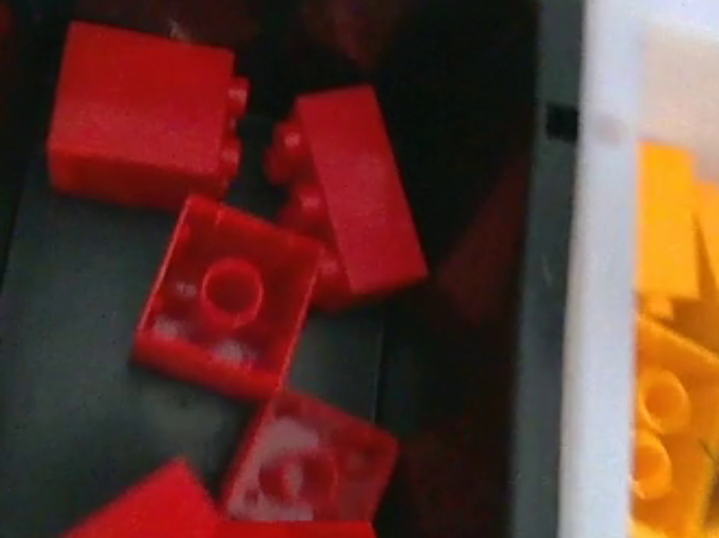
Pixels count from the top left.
**Suppose the image is cut in two down the middle and only the right piece is saved. Is the red lego at 149,107 in the saved piece?**
no

**If you ran np.fliplr on the photo, which side would the red lego at 149,107 appear on, left or right?**
right

